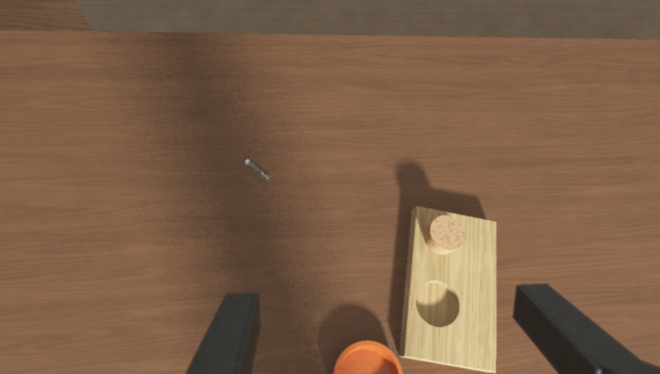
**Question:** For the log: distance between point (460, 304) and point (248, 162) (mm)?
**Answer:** 204

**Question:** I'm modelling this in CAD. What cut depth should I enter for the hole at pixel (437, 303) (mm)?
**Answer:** 9

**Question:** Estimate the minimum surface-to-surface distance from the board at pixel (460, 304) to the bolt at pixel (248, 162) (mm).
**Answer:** 125

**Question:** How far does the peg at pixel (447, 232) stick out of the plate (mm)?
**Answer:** 15

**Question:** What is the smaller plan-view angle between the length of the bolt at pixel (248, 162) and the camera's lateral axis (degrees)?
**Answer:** 38

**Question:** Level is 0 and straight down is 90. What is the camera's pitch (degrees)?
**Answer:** 67

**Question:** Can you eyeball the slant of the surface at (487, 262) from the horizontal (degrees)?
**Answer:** 0

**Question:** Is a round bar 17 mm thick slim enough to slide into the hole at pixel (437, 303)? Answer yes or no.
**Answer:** yes

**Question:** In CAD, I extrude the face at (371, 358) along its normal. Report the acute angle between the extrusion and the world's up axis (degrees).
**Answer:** 0

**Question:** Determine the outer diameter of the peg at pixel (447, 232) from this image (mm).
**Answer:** 28

